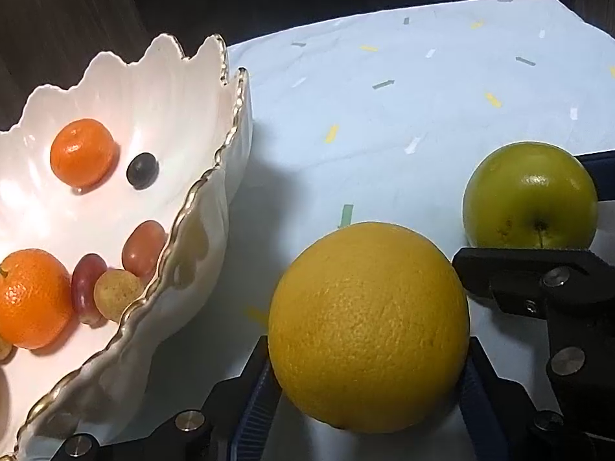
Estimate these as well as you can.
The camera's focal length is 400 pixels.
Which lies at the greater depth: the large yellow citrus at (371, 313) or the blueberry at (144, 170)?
The blueberry.
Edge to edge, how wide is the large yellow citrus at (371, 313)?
Roughly 5.0 centimetres.
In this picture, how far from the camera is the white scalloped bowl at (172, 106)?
Roughly 20.2 centimetres.
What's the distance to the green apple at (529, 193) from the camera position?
Roughly 11.4 centimetres.
